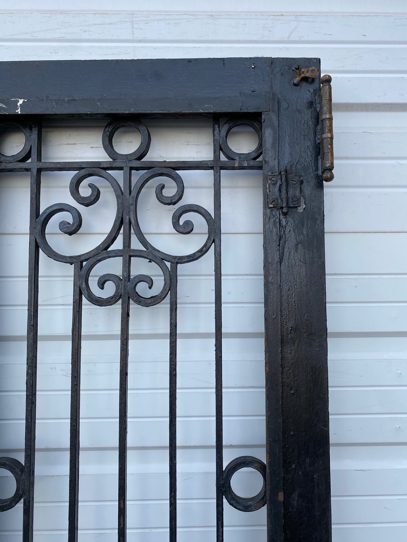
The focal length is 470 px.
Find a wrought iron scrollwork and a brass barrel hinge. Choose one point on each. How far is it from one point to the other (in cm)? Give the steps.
Wrought iron scrollwork: at (176, 215), depth ≈ 69.9 cm
Brass barrel hinge: at (326, 129), depth ≈ 67.8 cm
Gap in the image plane ≈ 25.0 cm
Depth gap = 69.9 − 67.8 = 2.1 cm
Distance = √(gap in the image plane² + depth gap²) = √(25.0² + 2.1²) = 25.1 cm
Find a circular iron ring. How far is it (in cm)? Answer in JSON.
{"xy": [244, 500], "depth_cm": 68.1}
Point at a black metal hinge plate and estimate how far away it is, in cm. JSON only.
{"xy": [284, 191], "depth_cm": 68.9}
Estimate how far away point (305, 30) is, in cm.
74.5
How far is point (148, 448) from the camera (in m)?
0.738
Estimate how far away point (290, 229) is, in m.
0.689
